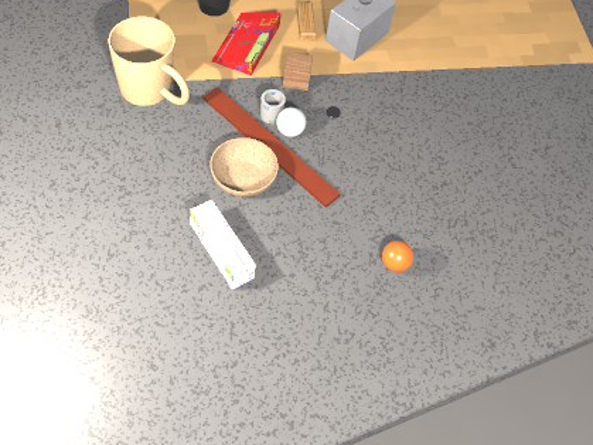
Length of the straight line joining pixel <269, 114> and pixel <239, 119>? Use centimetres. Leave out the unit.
4.1

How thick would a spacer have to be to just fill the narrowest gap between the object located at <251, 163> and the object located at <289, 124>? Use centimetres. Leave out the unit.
3.7

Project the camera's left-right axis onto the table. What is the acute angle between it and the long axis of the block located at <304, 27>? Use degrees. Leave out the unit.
86

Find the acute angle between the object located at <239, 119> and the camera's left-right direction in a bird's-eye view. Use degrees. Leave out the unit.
45

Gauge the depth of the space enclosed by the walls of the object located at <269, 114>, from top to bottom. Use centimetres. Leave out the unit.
3.0

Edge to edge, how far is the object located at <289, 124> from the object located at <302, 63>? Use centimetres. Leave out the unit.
5.2

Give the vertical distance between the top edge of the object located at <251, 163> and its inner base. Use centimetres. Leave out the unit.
2.5

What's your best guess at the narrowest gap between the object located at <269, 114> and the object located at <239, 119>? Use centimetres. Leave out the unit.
1.0

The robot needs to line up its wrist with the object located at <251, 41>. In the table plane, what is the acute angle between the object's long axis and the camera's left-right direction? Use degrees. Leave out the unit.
69

